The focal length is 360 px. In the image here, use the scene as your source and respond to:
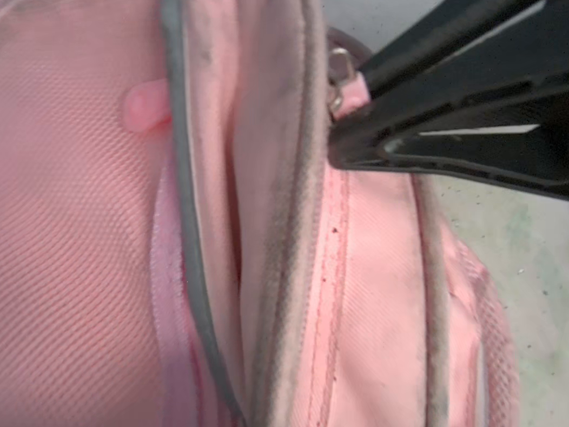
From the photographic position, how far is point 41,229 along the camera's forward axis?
0.102 m

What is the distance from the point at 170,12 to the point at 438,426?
0.126 metres

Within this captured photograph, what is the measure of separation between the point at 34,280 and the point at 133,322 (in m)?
0.031

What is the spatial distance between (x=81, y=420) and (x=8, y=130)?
0.288 feet

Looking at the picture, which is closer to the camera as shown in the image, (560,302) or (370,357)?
(370,357)

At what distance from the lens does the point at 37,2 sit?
124 millimetres

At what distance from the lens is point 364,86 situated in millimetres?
96

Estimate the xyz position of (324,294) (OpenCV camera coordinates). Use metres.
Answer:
(0.010, 0.021, 0.096)

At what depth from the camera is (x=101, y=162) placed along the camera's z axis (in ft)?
0.353

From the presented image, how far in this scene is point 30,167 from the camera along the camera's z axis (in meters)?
0.109

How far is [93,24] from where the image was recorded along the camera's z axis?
0.390 feet

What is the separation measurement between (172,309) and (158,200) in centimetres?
2.9

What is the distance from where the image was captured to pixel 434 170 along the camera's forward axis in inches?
4.21

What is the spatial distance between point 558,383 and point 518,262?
0.082 meters

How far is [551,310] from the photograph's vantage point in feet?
0.920

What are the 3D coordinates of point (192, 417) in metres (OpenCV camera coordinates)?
(-0.024, 0.048, 0.088)

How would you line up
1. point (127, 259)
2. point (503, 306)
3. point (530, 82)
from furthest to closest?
point (503, 306) > point (127, 259) > point (530, 82)

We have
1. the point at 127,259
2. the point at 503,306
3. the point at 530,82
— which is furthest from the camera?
the point at 503,306

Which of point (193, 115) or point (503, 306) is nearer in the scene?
point (193, 115)

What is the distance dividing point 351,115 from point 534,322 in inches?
10.29

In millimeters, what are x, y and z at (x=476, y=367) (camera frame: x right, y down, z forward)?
(59, 45, 114)

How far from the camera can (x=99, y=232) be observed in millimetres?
102
